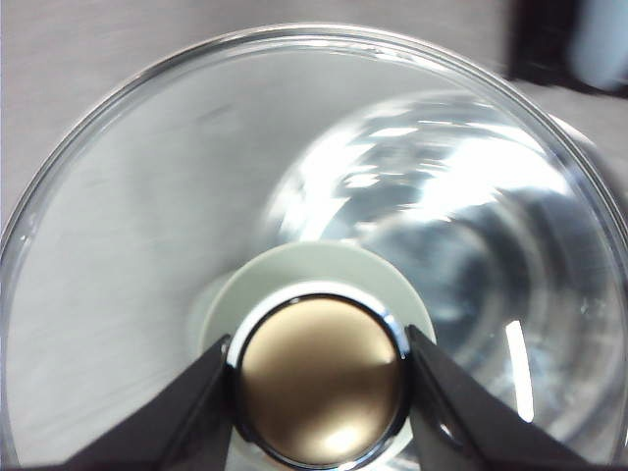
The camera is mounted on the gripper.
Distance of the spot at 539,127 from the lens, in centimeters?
17 centimeters.
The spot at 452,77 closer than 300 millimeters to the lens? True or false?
True.
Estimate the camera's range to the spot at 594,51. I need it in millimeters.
330 millimeters.
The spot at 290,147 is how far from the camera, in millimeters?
413 millimeters.
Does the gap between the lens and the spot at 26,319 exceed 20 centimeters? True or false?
True.
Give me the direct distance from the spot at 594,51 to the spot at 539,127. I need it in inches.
9 inches.
